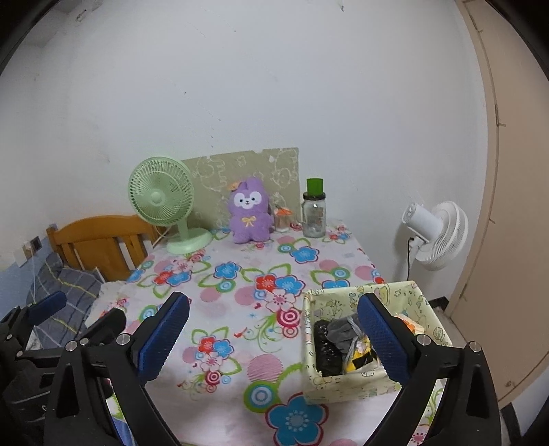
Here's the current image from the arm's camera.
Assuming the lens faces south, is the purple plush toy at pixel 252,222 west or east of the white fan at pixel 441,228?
east

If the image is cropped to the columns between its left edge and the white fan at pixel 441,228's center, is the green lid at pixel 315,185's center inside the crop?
yes

